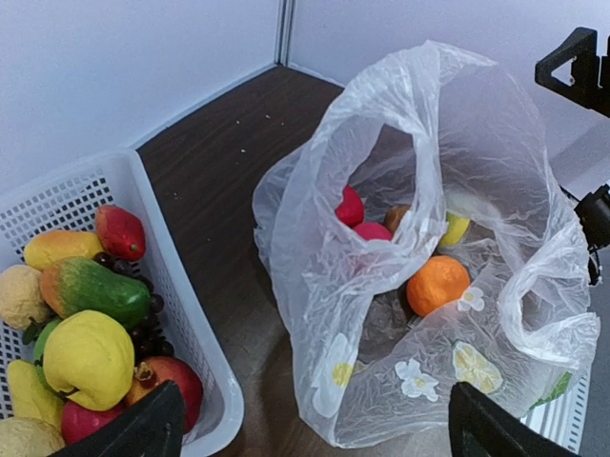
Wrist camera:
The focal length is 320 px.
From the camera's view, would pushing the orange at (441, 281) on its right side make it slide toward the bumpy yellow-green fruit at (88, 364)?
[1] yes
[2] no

[1]

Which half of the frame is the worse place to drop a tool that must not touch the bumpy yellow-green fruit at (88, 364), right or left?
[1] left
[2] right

[1]

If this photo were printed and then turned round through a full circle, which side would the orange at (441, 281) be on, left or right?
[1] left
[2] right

[2]

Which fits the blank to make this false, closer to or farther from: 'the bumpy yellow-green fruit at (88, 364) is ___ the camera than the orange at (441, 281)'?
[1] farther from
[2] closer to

[1]

